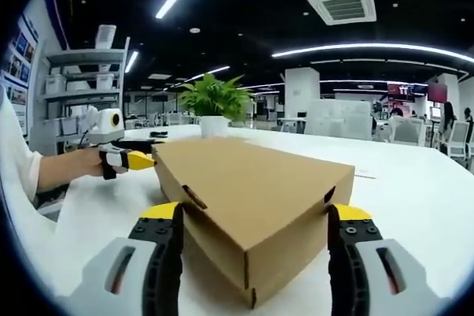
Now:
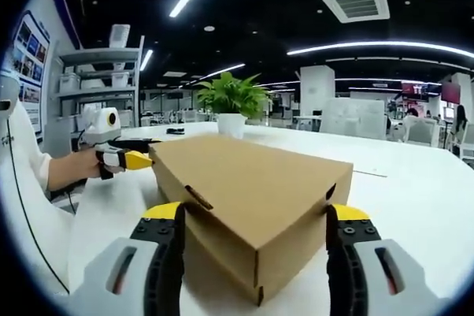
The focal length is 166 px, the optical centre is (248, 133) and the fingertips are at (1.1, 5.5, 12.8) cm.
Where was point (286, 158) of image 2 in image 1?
[283, 159]
